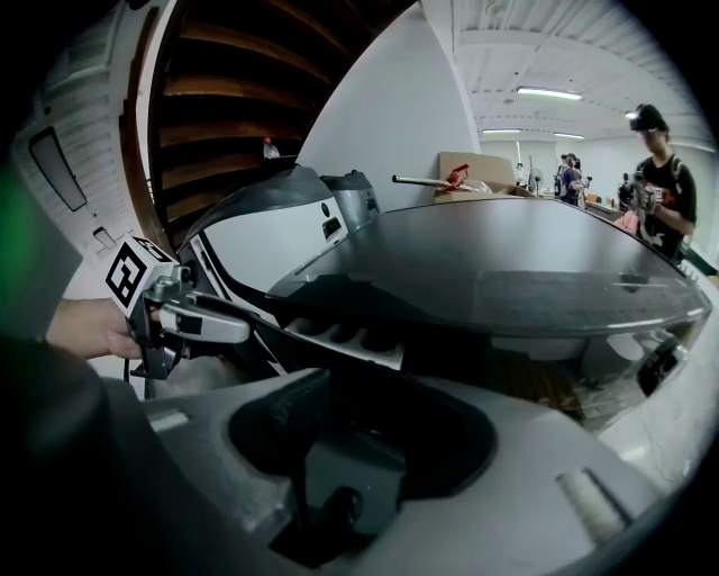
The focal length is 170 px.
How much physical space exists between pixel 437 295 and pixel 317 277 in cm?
12.2

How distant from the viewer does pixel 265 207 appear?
1.246 feet

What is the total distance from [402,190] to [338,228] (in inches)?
41.32

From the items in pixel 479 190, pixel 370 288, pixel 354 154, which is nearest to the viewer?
pixel 370 288

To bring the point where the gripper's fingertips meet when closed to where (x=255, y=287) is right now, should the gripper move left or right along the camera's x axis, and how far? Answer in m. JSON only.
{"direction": "left", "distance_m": 0.305}

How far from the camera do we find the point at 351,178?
100.4 cm

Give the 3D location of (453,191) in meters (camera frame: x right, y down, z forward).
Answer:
(0.428, -0.431, 0.657)

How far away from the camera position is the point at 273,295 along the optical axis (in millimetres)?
172

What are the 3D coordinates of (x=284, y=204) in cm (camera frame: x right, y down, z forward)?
(-20.1, -22.1, 40.9)

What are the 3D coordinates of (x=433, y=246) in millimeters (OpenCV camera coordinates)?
(79, -42, 170)

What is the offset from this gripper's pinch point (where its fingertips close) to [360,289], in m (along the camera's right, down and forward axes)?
(0.007, -0.050, 0.036)

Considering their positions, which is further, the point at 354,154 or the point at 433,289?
the point at 354,154

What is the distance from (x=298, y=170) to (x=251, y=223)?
0.24 meters

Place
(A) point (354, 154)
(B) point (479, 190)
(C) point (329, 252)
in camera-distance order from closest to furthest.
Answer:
(C) point (329, 252)
(B) point (479, 190)
(A) point (354, 154)

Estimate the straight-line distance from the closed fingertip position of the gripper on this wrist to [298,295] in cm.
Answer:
8.5

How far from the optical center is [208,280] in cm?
49.3

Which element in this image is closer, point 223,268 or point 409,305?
point 409,305

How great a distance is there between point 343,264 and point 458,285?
122 mm

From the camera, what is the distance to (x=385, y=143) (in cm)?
115.6

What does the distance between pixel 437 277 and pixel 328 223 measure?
20.71 inches

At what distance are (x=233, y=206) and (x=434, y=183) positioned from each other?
0.87 metres

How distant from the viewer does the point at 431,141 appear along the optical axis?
1.04 m

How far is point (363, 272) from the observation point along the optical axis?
0.16 m

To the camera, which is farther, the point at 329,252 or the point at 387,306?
the point at 329,252

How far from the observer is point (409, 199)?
138.7 centimetres

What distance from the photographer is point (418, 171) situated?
4.003 feet
